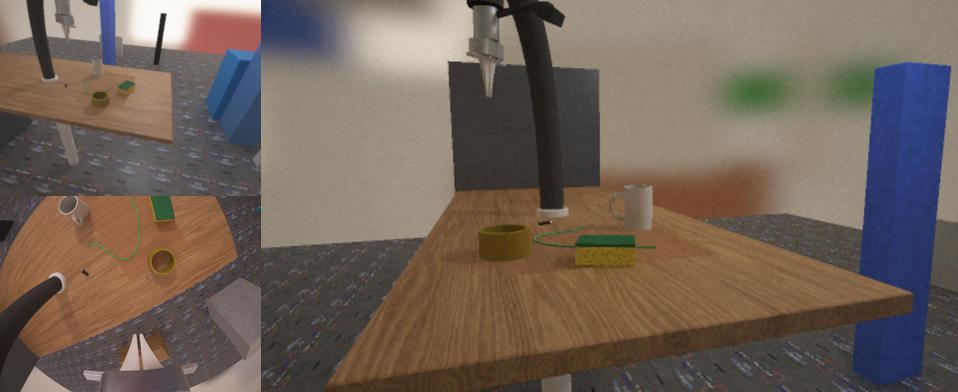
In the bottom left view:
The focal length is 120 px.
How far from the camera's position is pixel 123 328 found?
167.1 cm

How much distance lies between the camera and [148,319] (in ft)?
5.234

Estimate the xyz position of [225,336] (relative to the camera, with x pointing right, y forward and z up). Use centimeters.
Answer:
(194.3, 179.0, -87.8)

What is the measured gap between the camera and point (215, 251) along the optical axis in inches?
15.16

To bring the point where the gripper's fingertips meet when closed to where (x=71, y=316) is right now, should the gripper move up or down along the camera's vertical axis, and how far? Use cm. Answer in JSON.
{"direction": "down", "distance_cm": 4.8}

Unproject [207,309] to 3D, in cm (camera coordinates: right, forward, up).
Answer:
(114.9, 152.8, -23.5)

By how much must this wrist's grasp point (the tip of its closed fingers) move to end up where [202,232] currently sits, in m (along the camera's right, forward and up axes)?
(0.266, 0.186, 0.298)

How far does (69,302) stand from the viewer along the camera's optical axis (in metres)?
0.494

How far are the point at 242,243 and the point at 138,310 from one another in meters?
1.879

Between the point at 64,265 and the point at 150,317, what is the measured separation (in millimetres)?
1350

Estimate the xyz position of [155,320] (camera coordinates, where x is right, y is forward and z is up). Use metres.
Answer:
(0.341, 1.605, -0.369)

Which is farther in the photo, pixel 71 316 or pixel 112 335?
pixel 112 335

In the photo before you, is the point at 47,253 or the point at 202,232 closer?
the point at 202,232

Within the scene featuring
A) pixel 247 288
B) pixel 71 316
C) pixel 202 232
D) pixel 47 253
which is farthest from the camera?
pixel 247 288

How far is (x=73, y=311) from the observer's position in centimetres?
51.3

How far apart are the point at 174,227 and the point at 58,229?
17.45 inches

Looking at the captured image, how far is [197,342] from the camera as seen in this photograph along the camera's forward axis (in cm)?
180.4

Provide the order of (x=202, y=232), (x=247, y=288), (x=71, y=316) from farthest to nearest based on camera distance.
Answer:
(x=247, y=288) > (x=71, y=316) > (x=202, y=232)

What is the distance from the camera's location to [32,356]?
68.9 centimetres

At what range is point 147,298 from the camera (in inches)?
18.76

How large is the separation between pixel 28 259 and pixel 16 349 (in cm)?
77.2

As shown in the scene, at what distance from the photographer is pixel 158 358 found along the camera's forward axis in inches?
59.13

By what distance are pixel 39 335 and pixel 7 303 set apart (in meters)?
0.341

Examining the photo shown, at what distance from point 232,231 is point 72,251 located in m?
1.877

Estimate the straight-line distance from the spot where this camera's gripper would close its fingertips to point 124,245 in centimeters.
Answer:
32.2

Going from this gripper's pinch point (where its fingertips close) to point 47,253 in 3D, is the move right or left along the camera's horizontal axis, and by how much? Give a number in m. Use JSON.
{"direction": "left", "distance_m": 0.361}

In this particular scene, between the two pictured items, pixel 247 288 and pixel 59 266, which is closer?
pixel 59 266
